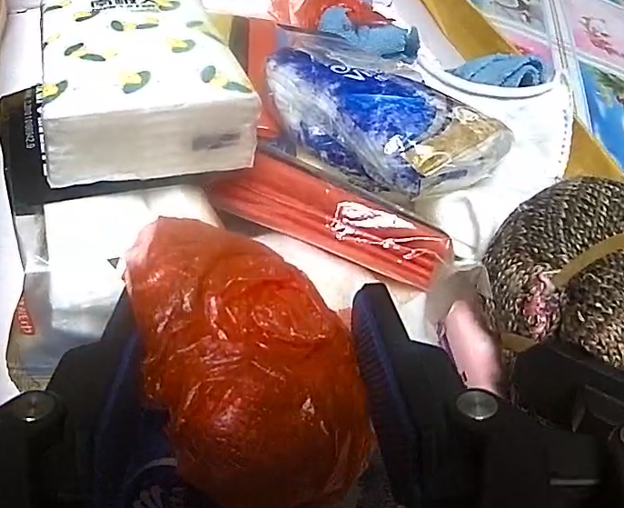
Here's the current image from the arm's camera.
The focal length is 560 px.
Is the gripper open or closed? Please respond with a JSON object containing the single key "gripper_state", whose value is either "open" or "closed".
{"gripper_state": "open"}
Camera distance of the spot at x=184, y=446 in mm? Roughly is fine.
96 mm
For this photo, is the lemon-print tissue pack at x=137, y=84 or the point at x=332, y=216 closer to the camera?
The lemon-print tissue pack
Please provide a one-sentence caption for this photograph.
A robotic gripper is positioned over a cluttered assortment of wrapped packages and household items.
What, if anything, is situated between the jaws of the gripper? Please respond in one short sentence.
A crumpled, translucent red plastic bag is between the jaws of the gripper.
Can you tell how far the crumpled red plastic bag at x=251, y=357 is from the camera in mm? Roughly is fine.
101 mm
